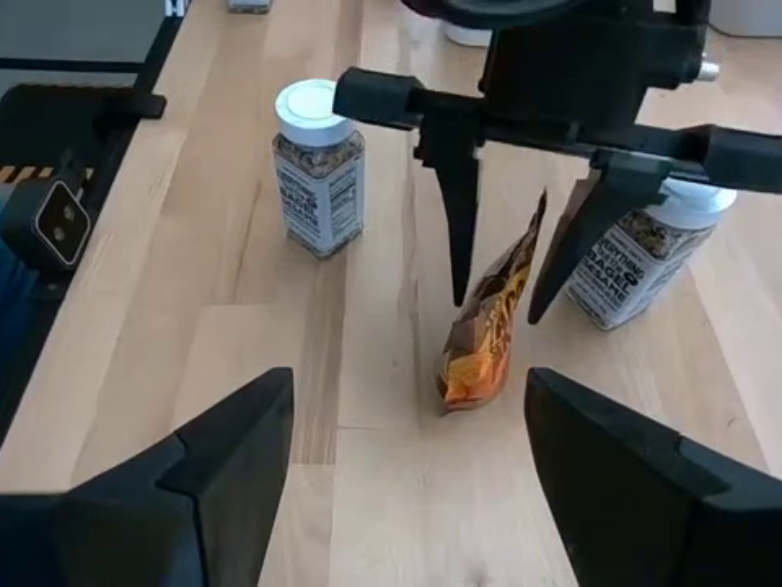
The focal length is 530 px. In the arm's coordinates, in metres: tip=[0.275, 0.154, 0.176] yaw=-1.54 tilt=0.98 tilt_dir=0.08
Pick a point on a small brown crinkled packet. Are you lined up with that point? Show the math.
Small brown crinkled packet: pixel (489, 333)
Going straight down, the gripper lands at: (406, 548)
Offset right in the picture ≈ 0.042 m
Offset up in the picture ≈ 0.079 m
Picture right, in the arm's axes = (cos(yaw), sin(yaw)) = (cos(-1.54), sin(-1.54)) = (0.031, -1.000)
Picture up, in the arm's axes = (-sin(yaw), cos(yaw)) = (1.000, 0.031)
Move = offset right × picture right + offset up × picture up = 0.042 × (0.031, -1.000) + 0.079 × (1.000, 0.031) = (0.080, -0.040) m
Goal = tip + move = (0.275, 0.154) + (0.080, -0.040) = (0.355, 0.114) m
Distance to move = √(0.080² + (-0.040)²) = 0.089 m
Lined up (within 0.02 m)? 0.089 ≥ 0.02, so no
